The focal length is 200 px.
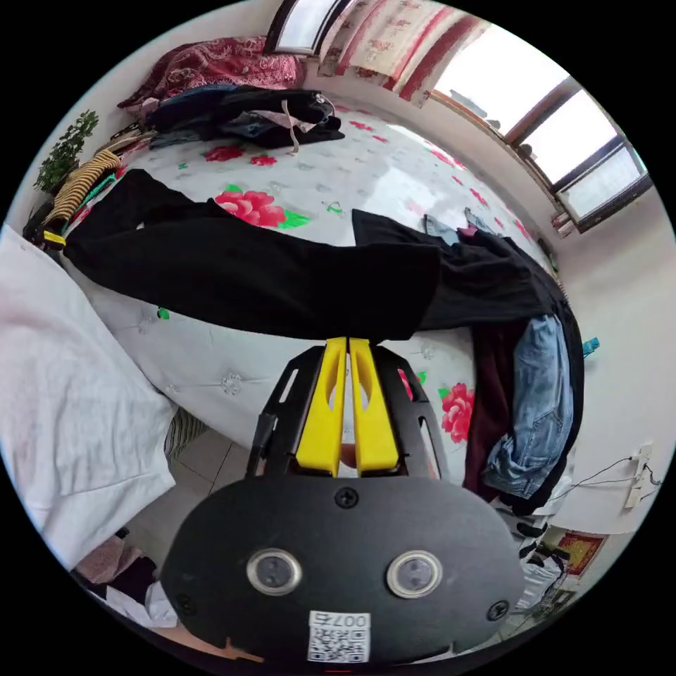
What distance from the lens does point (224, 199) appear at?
372mm

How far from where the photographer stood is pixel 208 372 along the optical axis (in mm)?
283

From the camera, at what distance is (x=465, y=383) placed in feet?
1.418

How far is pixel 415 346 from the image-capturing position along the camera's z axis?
41.1 cm

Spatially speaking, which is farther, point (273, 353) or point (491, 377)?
point (491, 377)

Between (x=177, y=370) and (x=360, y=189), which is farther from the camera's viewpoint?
(x=360, y=189)

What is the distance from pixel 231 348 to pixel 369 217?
47.4 centimetres

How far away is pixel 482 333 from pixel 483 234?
352 millimetres

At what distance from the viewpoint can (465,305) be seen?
0.440 m

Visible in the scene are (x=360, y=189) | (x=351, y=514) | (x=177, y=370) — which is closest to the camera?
(x=351, y=514)

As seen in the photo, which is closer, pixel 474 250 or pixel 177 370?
pixel 177 370

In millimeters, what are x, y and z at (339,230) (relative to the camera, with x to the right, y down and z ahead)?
(-2, -279, 432)

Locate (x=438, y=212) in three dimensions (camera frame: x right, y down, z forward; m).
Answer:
(0.377, -0.514, 0.604)

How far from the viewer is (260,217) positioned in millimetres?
384

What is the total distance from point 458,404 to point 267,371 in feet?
1.395

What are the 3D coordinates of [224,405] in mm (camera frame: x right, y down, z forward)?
(-190, 96, 282)

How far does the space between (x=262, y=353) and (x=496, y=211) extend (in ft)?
5.289

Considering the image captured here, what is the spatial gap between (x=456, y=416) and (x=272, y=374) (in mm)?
415

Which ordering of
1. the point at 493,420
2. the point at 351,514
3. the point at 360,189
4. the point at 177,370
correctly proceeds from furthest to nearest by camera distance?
the point at 360,189 > the point at 493,420 > the point at 177,370 > the point at 351,514

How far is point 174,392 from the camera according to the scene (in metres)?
0.262

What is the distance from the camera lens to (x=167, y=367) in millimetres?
262

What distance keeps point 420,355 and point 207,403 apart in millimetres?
421

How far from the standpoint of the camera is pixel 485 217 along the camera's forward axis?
774 mm
